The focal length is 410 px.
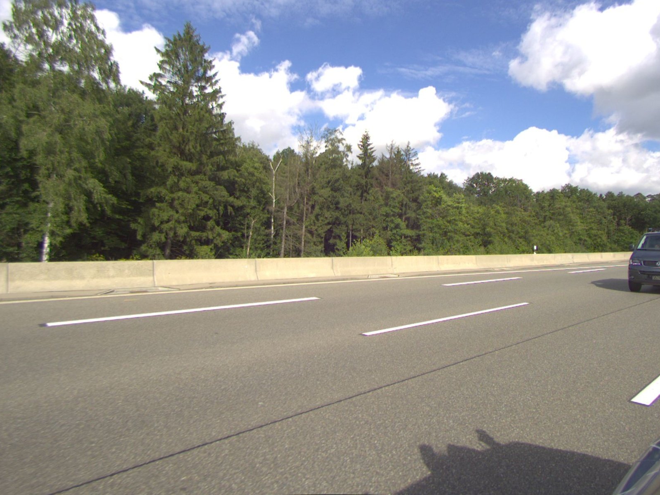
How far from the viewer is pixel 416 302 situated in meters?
10.2

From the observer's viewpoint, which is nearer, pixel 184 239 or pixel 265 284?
pixel 265 284

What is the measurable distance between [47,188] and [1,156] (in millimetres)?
4913

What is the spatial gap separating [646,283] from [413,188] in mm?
49887

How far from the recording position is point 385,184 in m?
67.0

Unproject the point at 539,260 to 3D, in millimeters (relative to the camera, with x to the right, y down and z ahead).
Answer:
(14281, 890, 27767)

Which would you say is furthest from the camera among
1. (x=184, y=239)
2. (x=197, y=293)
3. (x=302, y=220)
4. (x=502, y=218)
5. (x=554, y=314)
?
(x=502, y=218)

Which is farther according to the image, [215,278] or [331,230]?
[331,230]

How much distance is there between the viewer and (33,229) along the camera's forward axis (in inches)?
1252

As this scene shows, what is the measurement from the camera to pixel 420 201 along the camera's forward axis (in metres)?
65.0

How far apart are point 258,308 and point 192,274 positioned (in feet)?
17.5

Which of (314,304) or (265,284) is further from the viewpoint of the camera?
(265,284)

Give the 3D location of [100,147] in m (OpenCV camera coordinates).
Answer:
(-15.77, -6.63, 28.22)

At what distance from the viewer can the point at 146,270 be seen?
41.3 ft

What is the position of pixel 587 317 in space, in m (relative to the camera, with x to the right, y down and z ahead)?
(5.22, 1.37, 8.26)

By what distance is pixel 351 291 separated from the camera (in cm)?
1241

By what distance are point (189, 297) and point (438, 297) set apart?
6.67 metres

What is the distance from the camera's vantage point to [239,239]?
164 feet

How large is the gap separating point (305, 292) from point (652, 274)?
35.6 ft

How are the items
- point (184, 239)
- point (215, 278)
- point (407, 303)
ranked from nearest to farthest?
point (407, 303) → point (215, 278) → point (184, 239)

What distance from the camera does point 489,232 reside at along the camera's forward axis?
75.7m

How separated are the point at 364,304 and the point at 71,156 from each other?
88.7 feet

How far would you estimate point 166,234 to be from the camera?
131 feet
